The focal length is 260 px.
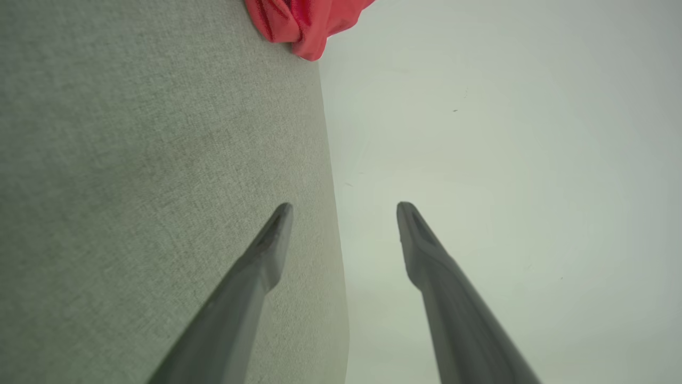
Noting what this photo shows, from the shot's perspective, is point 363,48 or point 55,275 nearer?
point 55,275

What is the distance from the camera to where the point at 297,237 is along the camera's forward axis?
0.28 m

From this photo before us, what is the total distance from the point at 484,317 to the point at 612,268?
3.309ft

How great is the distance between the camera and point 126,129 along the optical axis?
0.11 m

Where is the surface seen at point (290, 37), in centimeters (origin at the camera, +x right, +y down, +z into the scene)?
(-4.1, -13.4, 20.5)

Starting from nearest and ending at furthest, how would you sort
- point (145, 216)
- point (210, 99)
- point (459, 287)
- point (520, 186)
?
point (459, 287) < point (145, 216) < point (210, 99) < point (520, 186)

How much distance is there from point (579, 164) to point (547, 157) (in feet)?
0.26

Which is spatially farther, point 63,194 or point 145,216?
point 145,216

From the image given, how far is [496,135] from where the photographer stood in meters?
0.59

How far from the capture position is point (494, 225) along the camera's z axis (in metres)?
0.70

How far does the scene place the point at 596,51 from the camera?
48.4 cm

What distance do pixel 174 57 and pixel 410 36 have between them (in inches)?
20.43

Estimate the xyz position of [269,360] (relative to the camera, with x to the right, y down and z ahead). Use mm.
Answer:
(-65, 142, 231)

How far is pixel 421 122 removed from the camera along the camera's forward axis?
0.60 m

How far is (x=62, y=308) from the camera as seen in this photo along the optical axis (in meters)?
0.09

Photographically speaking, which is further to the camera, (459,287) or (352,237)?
(352,237)

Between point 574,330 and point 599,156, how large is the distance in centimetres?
66.2

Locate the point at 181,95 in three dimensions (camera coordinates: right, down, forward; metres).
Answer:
(-0.085, -0.058, 0.135)

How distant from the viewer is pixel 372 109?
23.41 inches

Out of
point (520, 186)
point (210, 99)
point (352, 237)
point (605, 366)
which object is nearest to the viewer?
point (210, 99)

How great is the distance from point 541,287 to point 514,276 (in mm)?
104

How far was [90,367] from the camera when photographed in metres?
0.10

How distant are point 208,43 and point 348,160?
0.52m
